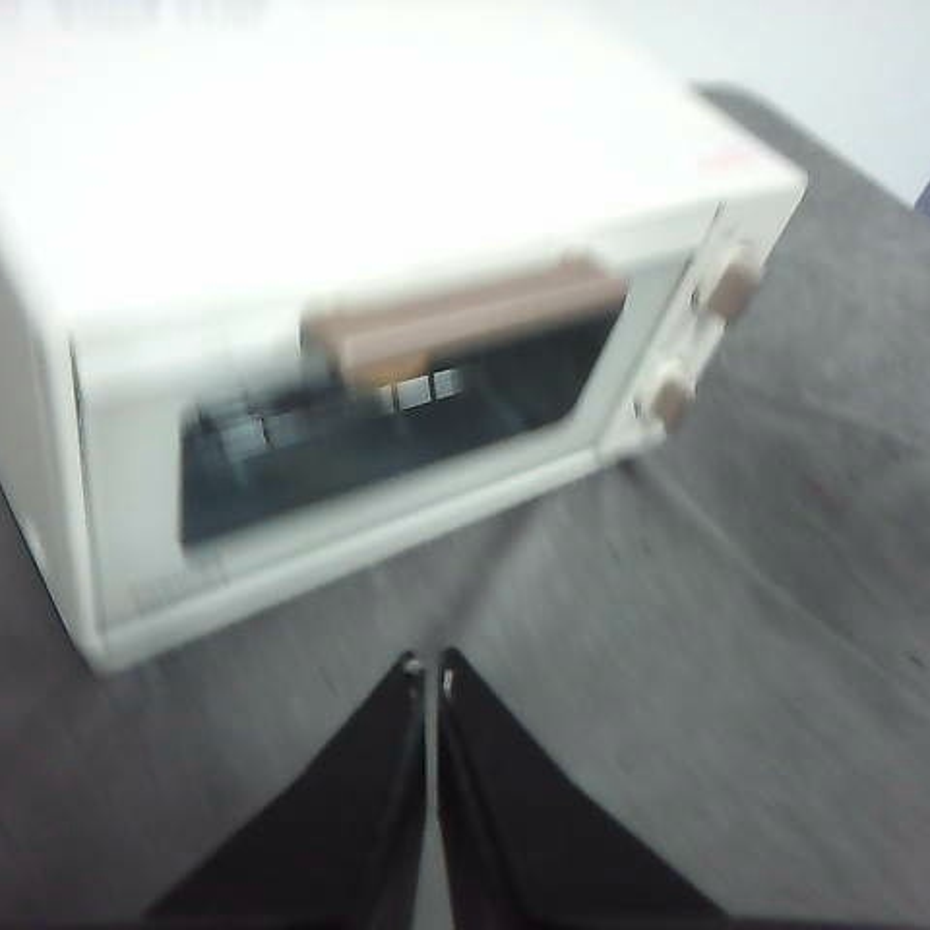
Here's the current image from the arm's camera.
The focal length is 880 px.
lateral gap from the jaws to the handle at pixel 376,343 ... left by 19 millimetres
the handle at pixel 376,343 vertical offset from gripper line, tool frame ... up by 7 millimetres
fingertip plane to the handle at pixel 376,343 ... 176 millimetres
